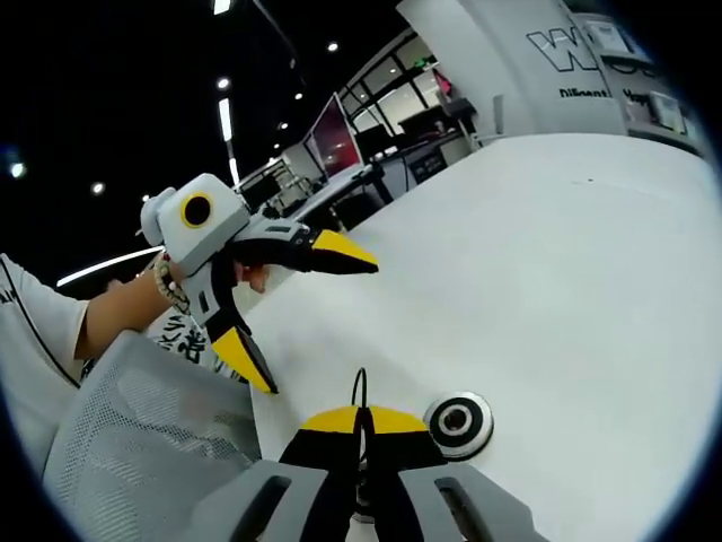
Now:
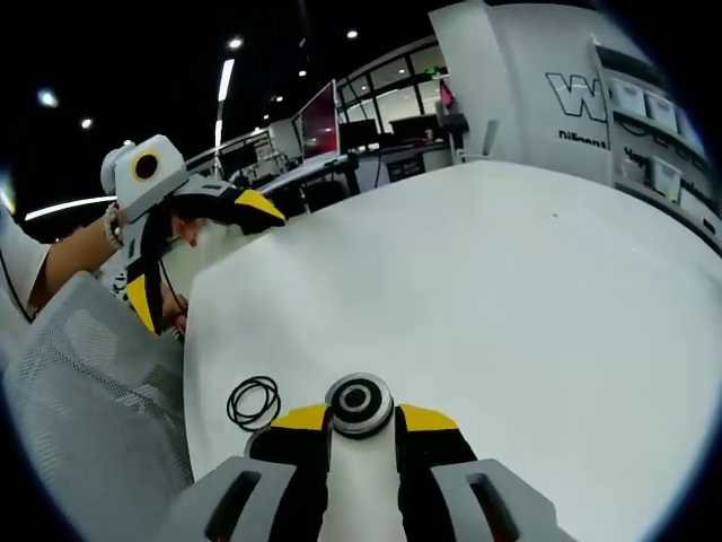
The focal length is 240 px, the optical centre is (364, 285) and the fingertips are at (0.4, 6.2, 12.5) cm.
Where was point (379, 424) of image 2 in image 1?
[481, 444]
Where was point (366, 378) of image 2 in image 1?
[462, 396]
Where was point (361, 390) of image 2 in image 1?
[460, 410]
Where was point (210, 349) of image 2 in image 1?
[295, 378]
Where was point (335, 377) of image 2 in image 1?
[430, 398]
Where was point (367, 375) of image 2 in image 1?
[463, 392]
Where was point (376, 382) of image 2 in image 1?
[474, 398]
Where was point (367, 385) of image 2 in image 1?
[465, 404]
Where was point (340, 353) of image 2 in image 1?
[427, 366]
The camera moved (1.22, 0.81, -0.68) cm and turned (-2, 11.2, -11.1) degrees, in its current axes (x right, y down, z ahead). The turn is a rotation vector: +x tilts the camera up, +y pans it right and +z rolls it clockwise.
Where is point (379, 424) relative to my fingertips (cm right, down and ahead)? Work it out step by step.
Match in image 1: (481, 444)
Lens distortion: too large to triangulate
Depth ~ 12.1 cm
Right of the camera ~ 0.8 cm
Down from the camera ~ 8.0 cm
From the fingertips = (right, down, depth) - fingertips = (0.8, 8.0, 12.1) - (0.4, 6.2, 12.5) = (0.4, 1.8, -0.4) cm
Would the fingertips close on that exact spot? maybe
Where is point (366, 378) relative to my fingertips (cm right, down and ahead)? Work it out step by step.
Match in image 1: (462, 396)
Lens distortion: too large to triangulate
Depth ~ 14.0 cm
Right of the camera ~ 0.1 cm
Down from the camera ~ 5.7 cm
From the fingertips = (right, down, depth) - fingertips = (0.1, 5.7, 14.0) - (0.4, 6.2, 12.5) = (-0.3, -0.5, 1.5) cm
Would the fingertips close on that exact spot? maybe
